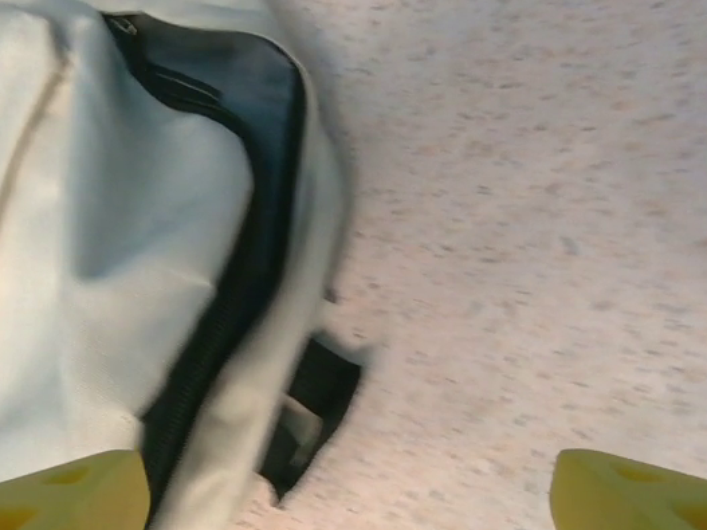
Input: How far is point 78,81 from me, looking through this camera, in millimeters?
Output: That's 228 millimeters.
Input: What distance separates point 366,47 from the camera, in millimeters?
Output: I'd estimate 250 millimeters.
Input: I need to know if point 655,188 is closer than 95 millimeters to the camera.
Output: No.
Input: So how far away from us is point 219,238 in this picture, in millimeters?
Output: Point 219,238 sits about 169 millimeters away.
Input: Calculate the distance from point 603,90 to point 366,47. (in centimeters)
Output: Just about 10.6 centimeters.
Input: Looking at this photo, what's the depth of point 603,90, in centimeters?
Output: It's roughly 20.8 centimeters from the lens.
